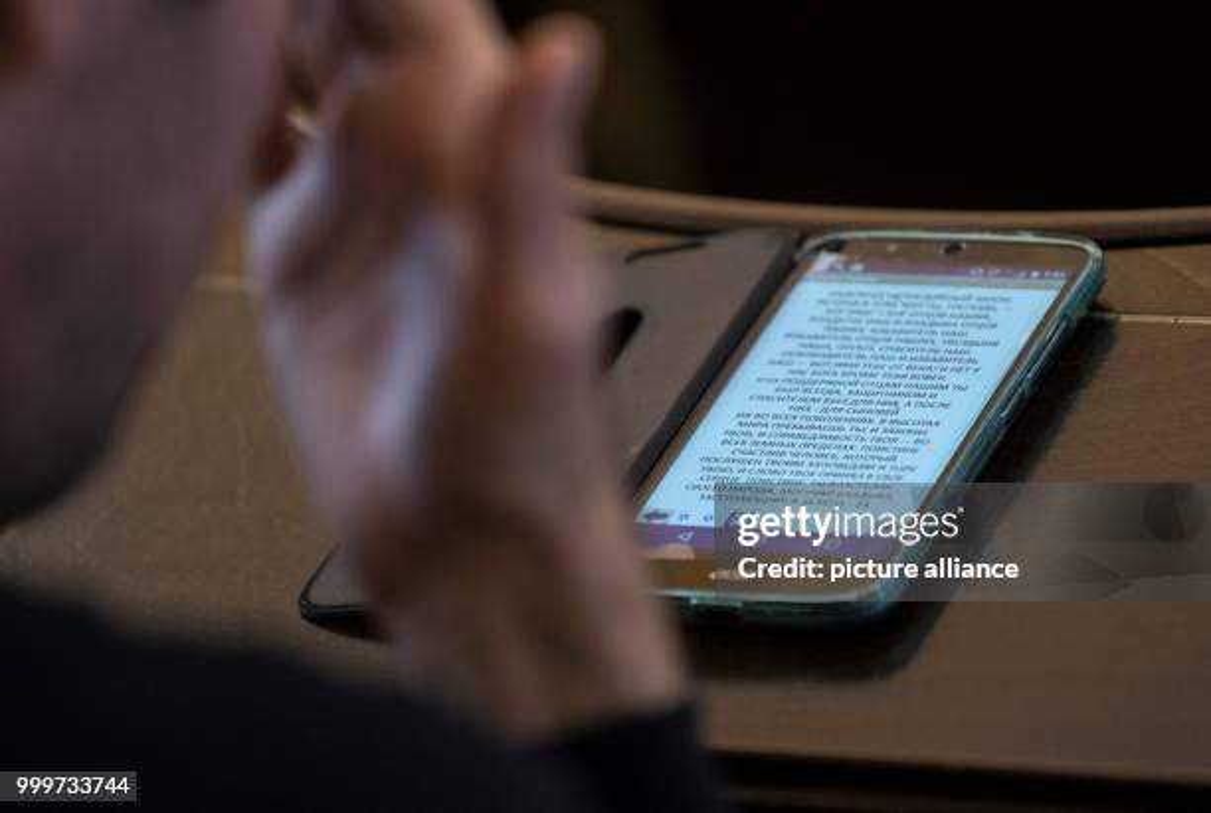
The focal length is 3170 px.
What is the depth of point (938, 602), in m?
0.735
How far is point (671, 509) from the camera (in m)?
0.769
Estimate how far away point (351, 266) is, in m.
0.663
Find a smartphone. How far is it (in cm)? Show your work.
Position in the image: (861, 402)
Edges: (659, 580), (1055, 236)
Size in pixels = √((1055 - 659)² + (580 - 236)²) = 525 px
True size ≈ 13.2 cm
Distance = focal length × true size / size in pixels = 3170 × 13.2 / 525 = 79.7 cm
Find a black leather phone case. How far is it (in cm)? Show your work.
Position in the image: (644, 357)
Edges: (311, 618), (794, 234)
Size in pixels = √((794 - 311)² + (618 - 234)²) = 617 px
True size ≈ 16.4 cm
Distance = focal length × true size / size in pixels = 3170 × 16.4 / 617 = 84.3 cm
